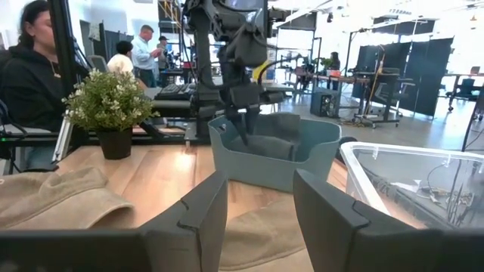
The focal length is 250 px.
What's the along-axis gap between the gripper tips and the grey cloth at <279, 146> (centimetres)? Roughly 37.7 cm
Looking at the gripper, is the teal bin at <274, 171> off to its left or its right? Right
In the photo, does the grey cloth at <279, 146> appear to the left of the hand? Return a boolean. False
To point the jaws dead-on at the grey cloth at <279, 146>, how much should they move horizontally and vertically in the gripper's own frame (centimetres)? Right by 7.1 cm and down by 14.1 cm
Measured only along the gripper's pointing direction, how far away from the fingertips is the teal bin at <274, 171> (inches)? Roughly 13.0 in
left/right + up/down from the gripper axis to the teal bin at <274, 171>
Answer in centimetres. Right by 5.7 cm and down by 17.4 cm
